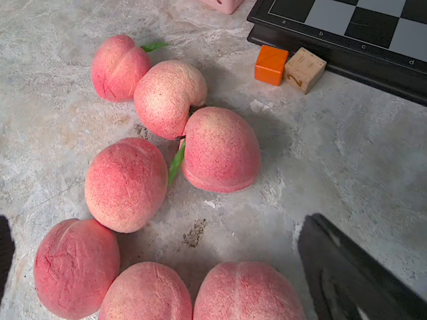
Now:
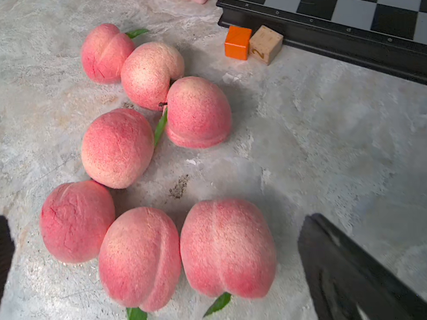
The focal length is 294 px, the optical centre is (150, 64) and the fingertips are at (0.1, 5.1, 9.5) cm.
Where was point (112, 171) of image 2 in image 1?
[118, 217]
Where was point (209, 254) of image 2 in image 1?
out of view
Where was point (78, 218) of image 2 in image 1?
[76, 272]
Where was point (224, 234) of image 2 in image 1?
out of view
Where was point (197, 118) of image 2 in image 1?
[220, 163]
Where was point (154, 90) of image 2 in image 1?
[171, 120]
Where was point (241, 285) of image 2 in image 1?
out of view
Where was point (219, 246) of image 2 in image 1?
out of view
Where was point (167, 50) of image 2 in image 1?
[188, 73]
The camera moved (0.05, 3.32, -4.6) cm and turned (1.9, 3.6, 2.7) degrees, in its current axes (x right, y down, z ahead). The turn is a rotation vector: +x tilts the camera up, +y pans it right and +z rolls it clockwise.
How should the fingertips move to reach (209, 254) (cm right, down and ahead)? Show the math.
Match in image 1: out of view, so can't triangulate
Estimated depth ~ 23.3 cm
Right of the camera ~ 4.7 cm
Down from the camera ~ 14.1 cm
From the fingertips = (right, down, depth) - fingertips = (4.7, 14.1, 23.3) - (0.1, 5.1, 9.5) = (4.6, 9.0, 13.8) cm
Between the fingers? no
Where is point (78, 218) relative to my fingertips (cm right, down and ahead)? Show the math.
Match in image 1: (76, 272)
Lens distortion: small
Without the rotation = (76, 272) rotated by (-1.9, -3.6, -2.7) degrees = (65, 295)
Disparity in y = 295 - 218 = 77 px
Pixels from centre = 295 - 64 = 231 px
Depth = (focal length * move down - pixels from centre * move ahead) / disparity = (294 * 3.32 - 231 * (-4.6)) / 77 = (976.08 - (-1062.6)) / 77 = 2038.68 / 77 = 26.5 cm
Right of the camera ~ -6.5 cm
Down from the camera ~ 13.1 cm
From the fingertips = (right, down, depth) - fingertips = (-6.5, 13.1, 26.5) - (0.1, 5.1, 9.5) = (-6.6, 8.0, 17.0) cm
Between the fingers? no
